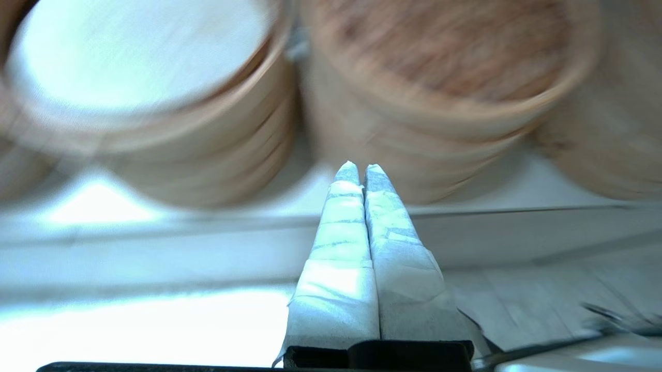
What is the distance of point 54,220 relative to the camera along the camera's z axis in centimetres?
41.8

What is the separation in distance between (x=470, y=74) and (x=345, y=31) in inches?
4.24

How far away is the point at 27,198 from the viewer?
42.3 cm

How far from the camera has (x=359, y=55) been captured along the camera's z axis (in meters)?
0.27

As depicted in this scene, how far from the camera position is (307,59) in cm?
30.9

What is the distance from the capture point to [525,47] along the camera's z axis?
0.28m

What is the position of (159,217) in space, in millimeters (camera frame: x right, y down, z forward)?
(-218, 33, 426)

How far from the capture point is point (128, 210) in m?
0.43

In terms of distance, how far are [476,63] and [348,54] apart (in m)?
0.10

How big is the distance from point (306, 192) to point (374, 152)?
14.6 centimetres

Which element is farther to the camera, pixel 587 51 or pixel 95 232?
pixel 95 232

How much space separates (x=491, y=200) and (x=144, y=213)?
0.46 m

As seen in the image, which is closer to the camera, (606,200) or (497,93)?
(497,93)

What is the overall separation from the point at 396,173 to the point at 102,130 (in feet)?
0.83

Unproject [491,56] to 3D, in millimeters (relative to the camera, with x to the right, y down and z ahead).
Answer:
(132, -112, 277)

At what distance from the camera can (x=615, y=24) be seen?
346 mm

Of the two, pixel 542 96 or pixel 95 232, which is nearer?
pixel 542 96

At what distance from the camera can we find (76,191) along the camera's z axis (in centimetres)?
42.9

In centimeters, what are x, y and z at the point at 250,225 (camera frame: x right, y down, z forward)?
(-10.4, 4.4, 43.5)

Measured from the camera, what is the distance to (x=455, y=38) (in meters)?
0.28

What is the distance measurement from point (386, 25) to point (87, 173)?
415mm
